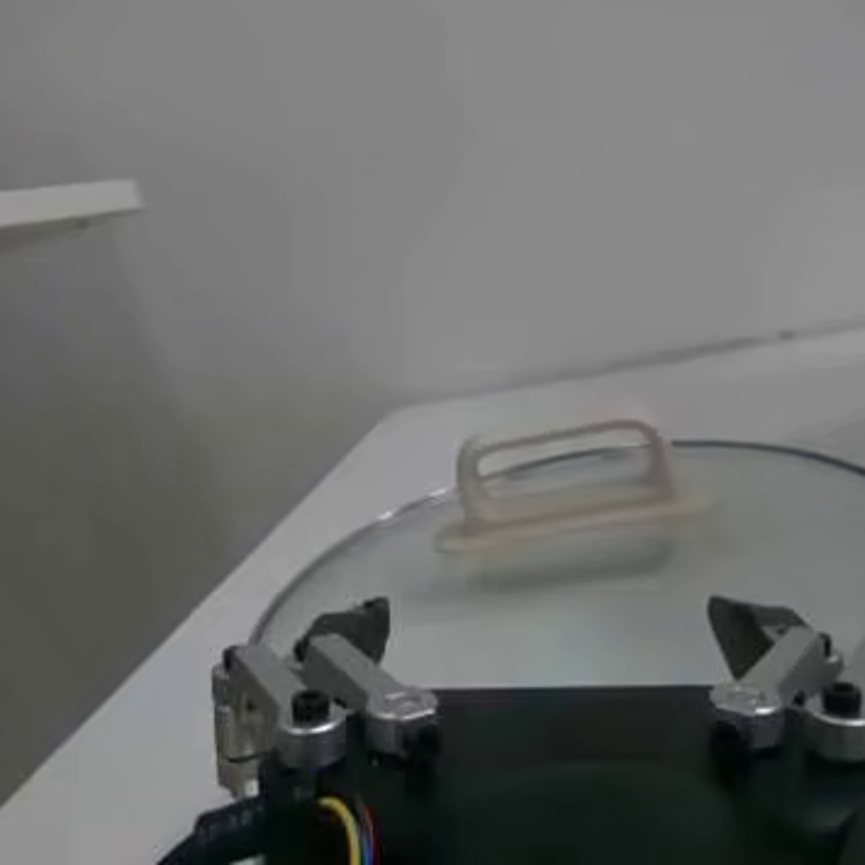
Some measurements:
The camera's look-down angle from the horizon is 15 degrees.
